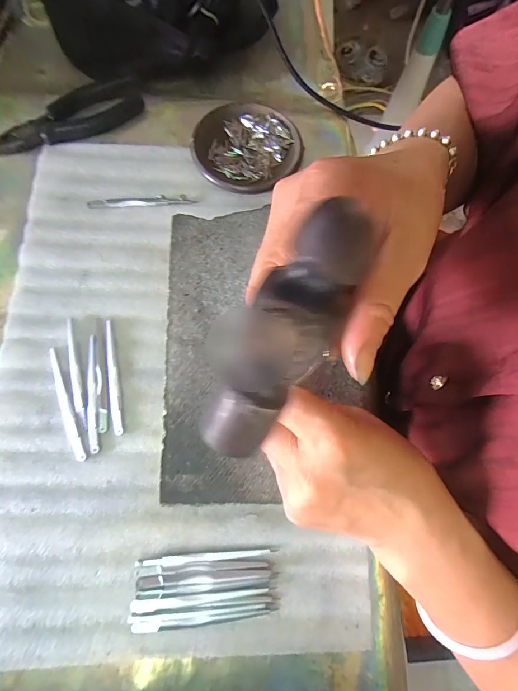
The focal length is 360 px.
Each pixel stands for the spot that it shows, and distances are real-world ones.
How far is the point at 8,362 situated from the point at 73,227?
0.14m

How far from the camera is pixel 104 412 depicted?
310 mm

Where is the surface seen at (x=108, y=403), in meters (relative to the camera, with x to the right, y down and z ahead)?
(-0.131, 0.050, 0.313)

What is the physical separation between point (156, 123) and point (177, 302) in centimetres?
25.1

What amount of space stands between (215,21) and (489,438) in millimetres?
515

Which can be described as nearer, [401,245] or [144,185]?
[401,245]

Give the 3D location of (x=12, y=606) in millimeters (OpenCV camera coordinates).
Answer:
(-186, 196, 272)

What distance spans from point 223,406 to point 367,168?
0.601 feet

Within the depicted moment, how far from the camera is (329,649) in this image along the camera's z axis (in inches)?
10.76

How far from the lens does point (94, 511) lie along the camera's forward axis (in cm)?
28.9

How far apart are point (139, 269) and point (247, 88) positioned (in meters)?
0.27

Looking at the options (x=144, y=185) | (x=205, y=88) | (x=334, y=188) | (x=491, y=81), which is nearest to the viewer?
(x=334, y=188)

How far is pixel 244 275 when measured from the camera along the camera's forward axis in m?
0.29

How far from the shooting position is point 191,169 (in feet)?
1.22

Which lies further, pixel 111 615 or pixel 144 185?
pixel 144 185

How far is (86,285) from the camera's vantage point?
0.34m

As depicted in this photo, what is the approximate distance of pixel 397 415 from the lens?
11.23 inches

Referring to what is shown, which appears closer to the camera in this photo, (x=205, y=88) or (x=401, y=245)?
(x=401, y=245)

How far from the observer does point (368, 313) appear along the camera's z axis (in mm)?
140

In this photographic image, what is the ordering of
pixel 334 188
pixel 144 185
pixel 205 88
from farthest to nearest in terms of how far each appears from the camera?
pixel 205 88, pixel 144 185, pixel 334 188

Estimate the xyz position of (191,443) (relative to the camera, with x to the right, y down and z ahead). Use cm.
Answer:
(-4.8, 7.0, 25.5)

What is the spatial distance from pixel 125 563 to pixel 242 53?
548mm

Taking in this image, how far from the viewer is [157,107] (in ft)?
1.32
